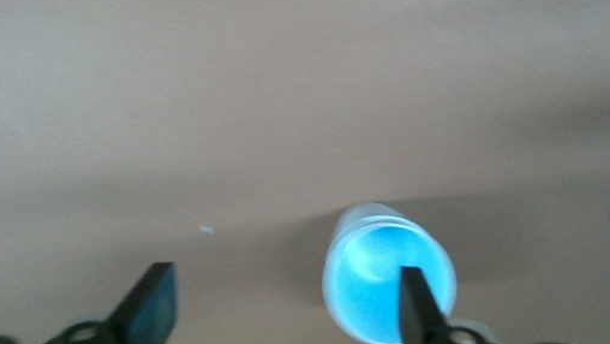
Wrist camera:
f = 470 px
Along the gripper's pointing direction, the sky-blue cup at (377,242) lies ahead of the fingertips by 20.0 centimeters.
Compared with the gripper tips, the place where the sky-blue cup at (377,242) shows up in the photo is higher.
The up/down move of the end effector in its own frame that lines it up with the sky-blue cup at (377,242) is 5.0 centimeters down.
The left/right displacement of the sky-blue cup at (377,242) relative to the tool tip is 5.9 centimeters right.
